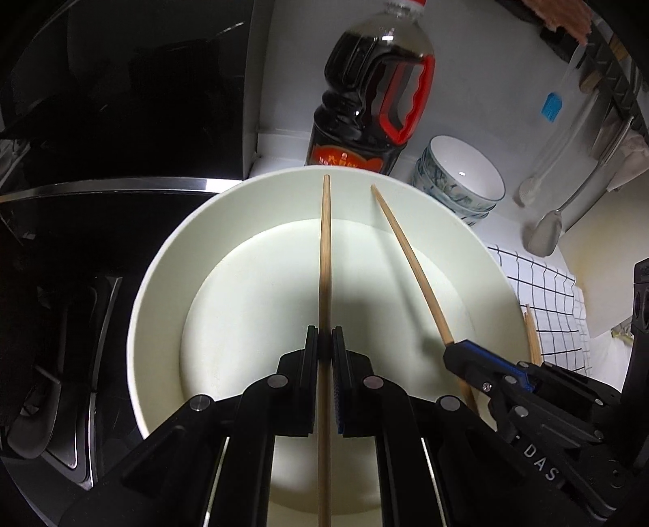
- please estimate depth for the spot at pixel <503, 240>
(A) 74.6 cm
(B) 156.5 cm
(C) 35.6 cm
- C
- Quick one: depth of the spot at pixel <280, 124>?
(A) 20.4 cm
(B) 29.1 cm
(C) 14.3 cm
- B
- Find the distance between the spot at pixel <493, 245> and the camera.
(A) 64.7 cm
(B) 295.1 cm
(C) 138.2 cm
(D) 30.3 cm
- D
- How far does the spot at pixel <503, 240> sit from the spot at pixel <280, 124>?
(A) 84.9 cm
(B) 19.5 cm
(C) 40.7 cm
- C
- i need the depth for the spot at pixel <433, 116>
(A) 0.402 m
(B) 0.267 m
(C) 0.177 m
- B
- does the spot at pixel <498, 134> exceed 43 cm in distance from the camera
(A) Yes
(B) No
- B
